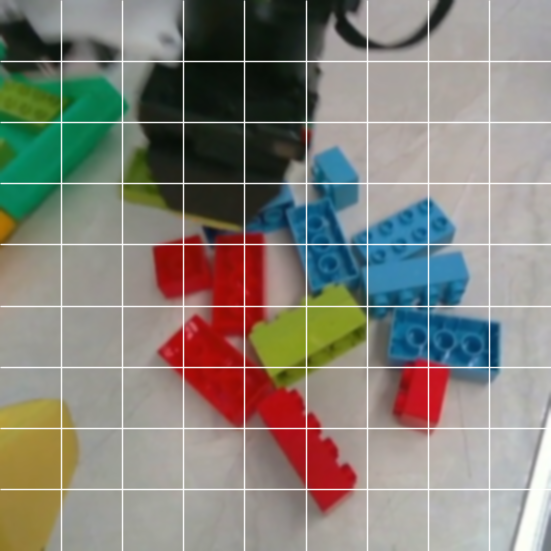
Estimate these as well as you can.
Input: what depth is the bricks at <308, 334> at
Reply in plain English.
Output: From the viewpoint of this photo, the bricks at <308, 334> is 0.306 meters away.
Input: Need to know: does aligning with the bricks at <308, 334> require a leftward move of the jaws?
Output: Yep.
